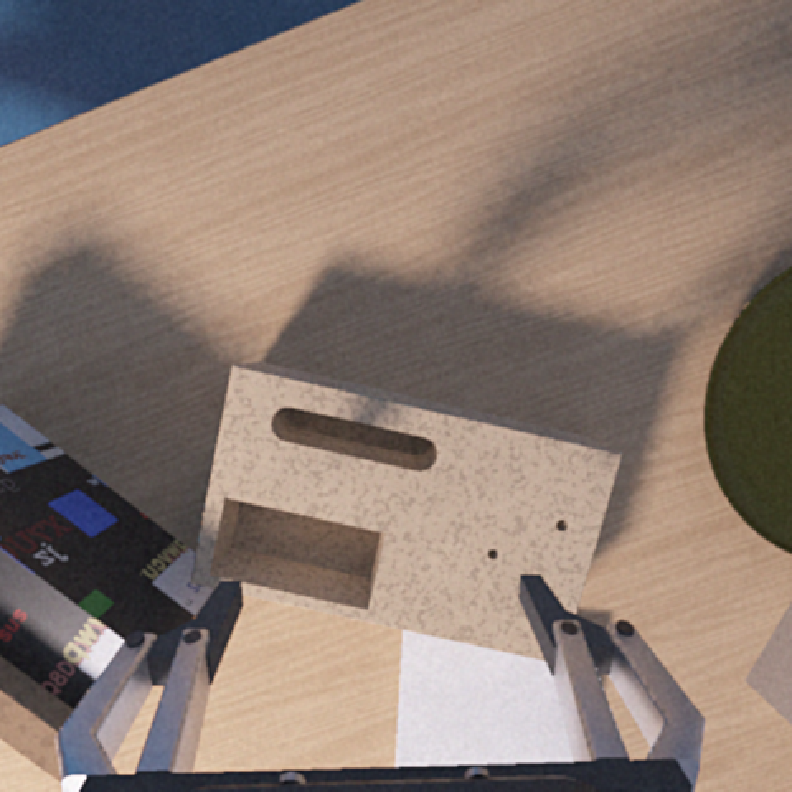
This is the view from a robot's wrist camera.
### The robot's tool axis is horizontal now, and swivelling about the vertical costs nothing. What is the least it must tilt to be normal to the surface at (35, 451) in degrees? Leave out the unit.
0

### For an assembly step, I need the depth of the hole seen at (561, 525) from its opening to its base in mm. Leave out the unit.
5

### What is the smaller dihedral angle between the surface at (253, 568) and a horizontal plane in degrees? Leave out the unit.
90

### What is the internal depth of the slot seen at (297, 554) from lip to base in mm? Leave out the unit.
26

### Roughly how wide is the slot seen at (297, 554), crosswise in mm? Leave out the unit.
33

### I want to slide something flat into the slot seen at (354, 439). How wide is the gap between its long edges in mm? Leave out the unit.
14

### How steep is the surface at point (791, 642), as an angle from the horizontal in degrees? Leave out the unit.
90

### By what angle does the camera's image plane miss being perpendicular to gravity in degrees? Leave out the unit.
6

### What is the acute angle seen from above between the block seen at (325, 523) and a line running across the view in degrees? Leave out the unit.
13

